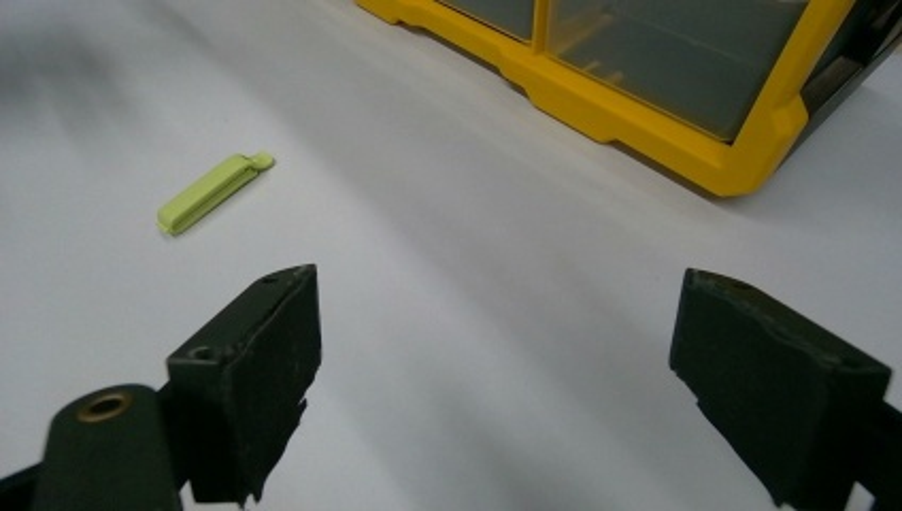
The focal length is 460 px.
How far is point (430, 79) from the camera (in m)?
0.297
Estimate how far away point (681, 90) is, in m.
0.211
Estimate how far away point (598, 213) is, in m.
0.222
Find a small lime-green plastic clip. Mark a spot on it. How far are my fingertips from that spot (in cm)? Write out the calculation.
Where the fingertips would meet: at (486, 291), depth ≈ 11.2 cm
Small lime-green plastic clip: at (239, 169), depth ≈ 24.3 cm
Ahead = object depth - fingertip depth = 24.3 - 11.2 = 13.1 cm
Right of the fingertips ≈ -12.0 cm
Down from the fingertips ≈ -5.5 cm
Distance = √(ahead² + right² + down²) = √(13.1² + (-12.0)² + (-5.5)²) = 18.6 cm
